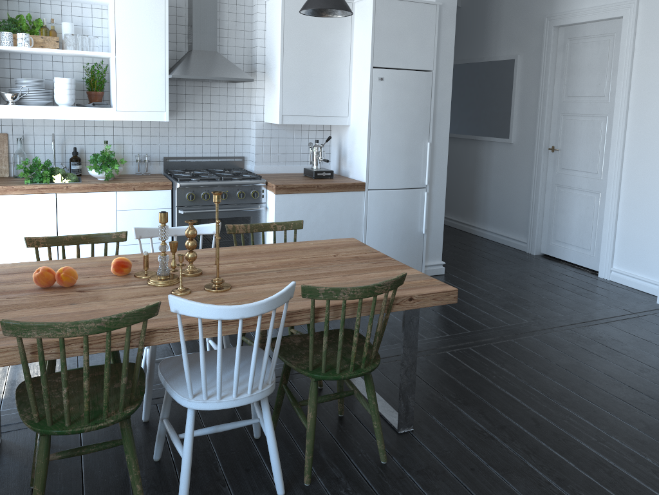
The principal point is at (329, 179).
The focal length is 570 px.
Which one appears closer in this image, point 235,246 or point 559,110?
point 235,246

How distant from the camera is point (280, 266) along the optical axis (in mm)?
2745

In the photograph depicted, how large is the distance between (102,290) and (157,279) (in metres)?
0.22

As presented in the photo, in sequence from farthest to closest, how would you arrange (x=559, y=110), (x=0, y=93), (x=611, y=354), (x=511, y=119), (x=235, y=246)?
1. (x=511, y=119)
2. (x=559, y=110)
3. (x=0, y=93)
4. (x=611, y=354)
5. (x=235, y=246)

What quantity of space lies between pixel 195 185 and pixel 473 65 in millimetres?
4012

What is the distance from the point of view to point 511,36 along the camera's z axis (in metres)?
6.24

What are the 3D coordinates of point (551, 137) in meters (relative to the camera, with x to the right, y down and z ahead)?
(2.28, -0.43, 5.84)

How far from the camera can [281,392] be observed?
2.54m

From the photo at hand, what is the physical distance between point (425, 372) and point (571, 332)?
50.6 inches

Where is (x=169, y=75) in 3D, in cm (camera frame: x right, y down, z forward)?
(-122, -80, 431)

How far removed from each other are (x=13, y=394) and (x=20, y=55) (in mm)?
2553

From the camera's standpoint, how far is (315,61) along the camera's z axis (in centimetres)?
467

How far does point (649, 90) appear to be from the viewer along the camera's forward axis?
478 cm

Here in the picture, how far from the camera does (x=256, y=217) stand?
4496 mm

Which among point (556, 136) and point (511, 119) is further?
point (511, 119)

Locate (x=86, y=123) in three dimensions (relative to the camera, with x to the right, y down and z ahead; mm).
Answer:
(-1928, -447, 4498)

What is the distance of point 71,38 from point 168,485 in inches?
124

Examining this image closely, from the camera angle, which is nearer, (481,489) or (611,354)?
(481,489)

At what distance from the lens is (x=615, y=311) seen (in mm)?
4330

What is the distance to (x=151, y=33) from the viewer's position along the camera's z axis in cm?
425

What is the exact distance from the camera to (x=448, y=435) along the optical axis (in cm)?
262

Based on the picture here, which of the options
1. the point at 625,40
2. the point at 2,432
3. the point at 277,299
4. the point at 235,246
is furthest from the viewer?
the point at 625,40

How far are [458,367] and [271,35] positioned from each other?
2.96m
